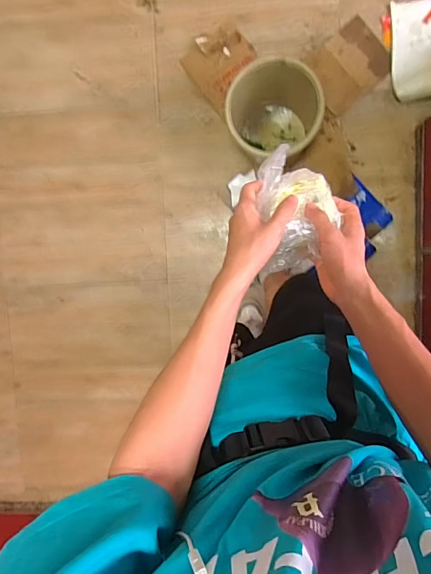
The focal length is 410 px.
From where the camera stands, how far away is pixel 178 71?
133.9 centimetres

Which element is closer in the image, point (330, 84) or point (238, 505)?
point (238, 505)

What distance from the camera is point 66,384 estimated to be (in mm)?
1476

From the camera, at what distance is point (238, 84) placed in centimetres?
106.2

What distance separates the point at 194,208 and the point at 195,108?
322mm

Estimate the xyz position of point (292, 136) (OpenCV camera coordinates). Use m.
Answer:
(0.246, -0.480, 1.305)

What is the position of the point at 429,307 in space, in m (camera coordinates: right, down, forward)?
(0.629, 0.062, 1.194)

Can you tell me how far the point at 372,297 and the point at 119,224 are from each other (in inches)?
43.57

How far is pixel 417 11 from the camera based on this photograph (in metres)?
1.247

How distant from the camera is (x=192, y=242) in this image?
54.18 inches

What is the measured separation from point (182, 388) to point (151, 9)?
1.345 meters

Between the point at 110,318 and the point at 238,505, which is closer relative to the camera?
the point at 238,505

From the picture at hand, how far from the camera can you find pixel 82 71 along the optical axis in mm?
1355

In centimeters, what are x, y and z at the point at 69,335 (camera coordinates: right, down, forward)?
(-52.4, 17.6, 146.1)

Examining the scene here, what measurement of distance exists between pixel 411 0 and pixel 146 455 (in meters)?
1.502

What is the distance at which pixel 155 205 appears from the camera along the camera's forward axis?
1375 millimetres

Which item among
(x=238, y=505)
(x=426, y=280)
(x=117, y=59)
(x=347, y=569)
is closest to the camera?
(x=347, y=569)

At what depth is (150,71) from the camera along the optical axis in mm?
1340

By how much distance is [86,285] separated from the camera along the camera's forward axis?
143.9 cm

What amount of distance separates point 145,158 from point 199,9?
1.617 feet

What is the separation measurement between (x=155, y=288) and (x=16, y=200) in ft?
1.867

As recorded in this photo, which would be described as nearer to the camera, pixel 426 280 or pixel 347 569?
pixel 347 569

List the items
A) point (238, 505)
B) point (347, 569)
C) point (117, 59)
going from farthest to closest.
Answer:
point (117, 59), point (238, 505), point (347, 569)
